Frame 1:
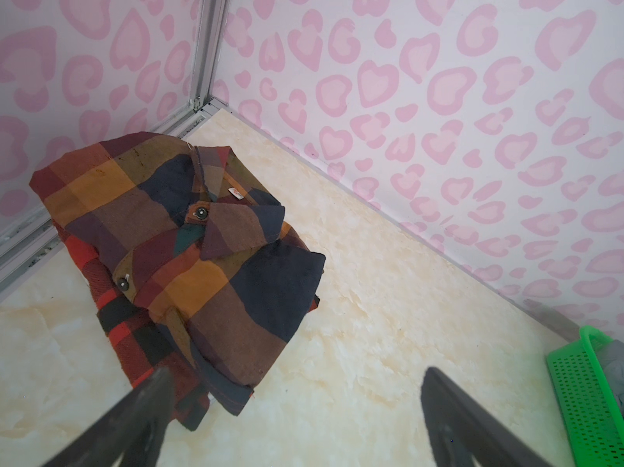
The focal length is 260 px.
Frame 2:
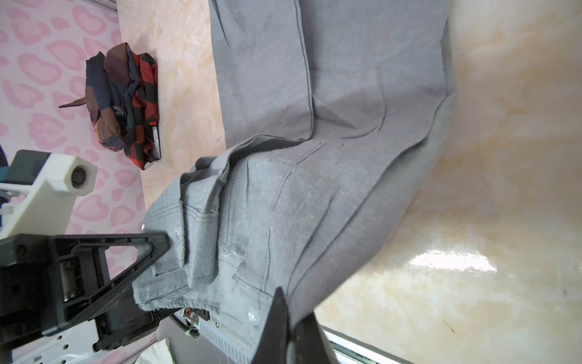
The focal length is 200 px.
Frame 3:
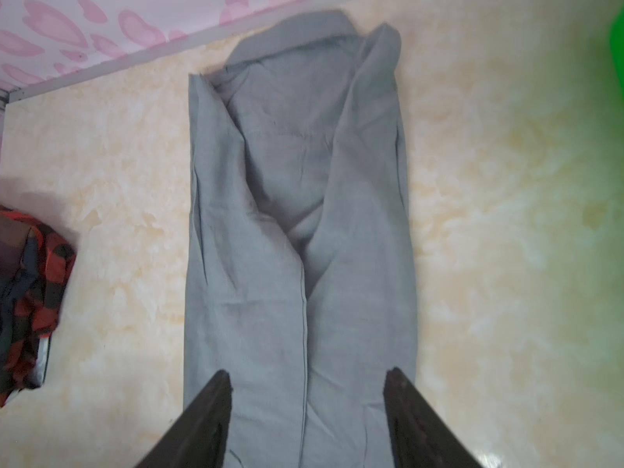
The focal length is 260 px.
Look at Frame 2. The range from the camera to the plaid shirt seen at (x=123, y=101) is 438 mm.
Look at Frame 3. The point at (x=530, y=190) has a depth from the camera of 236 mm.
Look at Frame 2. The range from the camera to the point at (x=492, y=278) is 139 mm.
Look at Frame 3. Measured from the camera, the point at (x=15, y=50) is 418 mm away.
